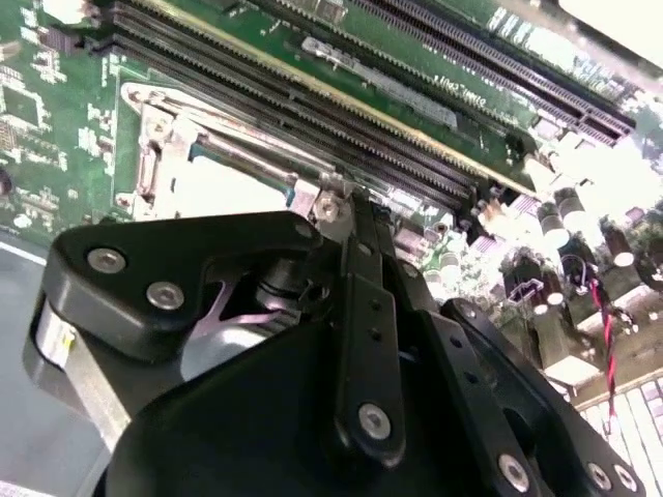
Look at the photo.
Q1. Depth to the spot at pixel [54, 100], please. Spell it out.
A1. one hundred fifty-seven millimetres

Q2. Depth to the spot at pixel [420, 186], please. Spell it out.
A2. one hundred forty-eight millimetres

Q3. Depth to the spot at pixel [299, 265], please. Spell it out.
A3. one hundred eight millimetres

Q4. Depth to the spot at pixel [563, 120], please. Spell it out.
A4. one hundred nineteen millimetres

Q5. Depth to the spot at pixel [130, 211], please. Spell it out.
A5. one hundred ninety-one millimetres

Q6. Depth to the spot at pixel [283, 391], please. Spell it out.
A6. sixty-nine millimetres

